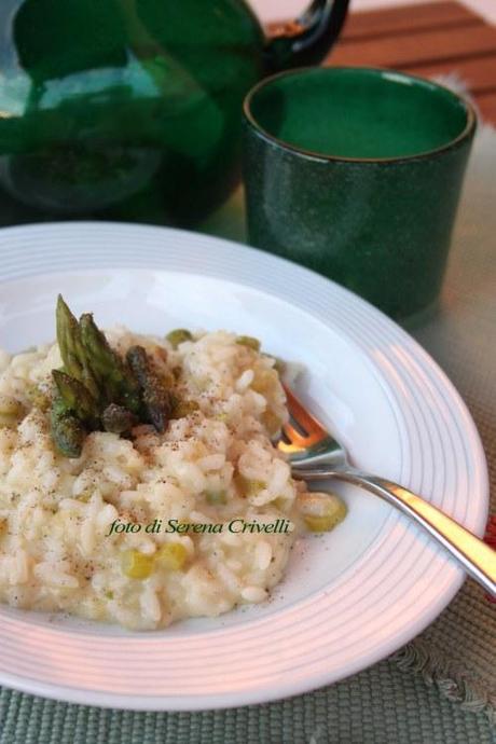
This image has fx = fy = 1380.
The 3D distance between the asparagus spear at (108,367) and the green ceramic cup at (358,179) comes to 12.0 centimeters.
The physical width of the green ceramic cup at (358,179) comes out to 9.5 centimeters.
